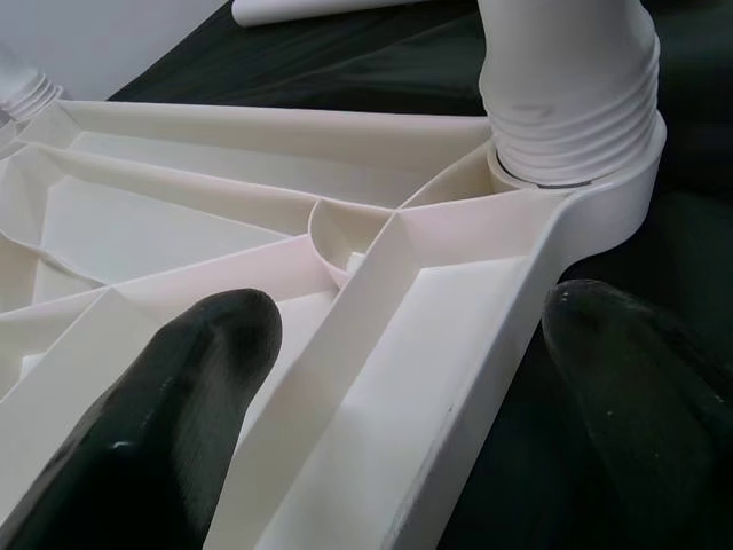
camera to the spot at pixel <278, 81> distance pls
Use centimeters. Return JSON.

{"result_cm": 33.9}

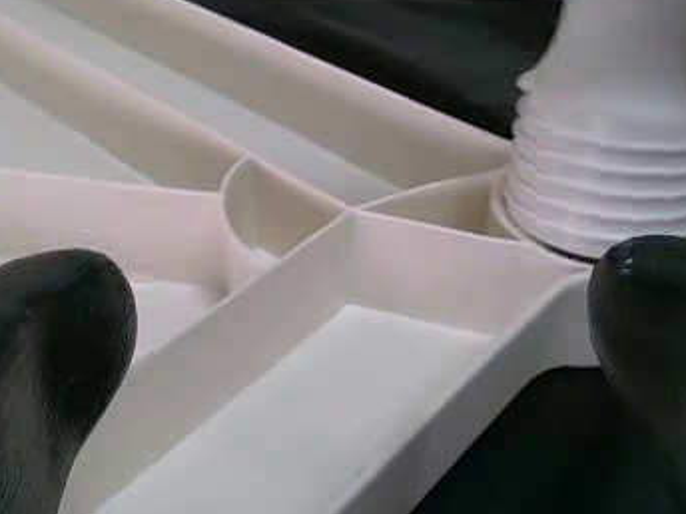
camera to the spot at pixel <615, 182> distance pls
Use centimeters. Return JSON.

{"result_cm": 19.7}

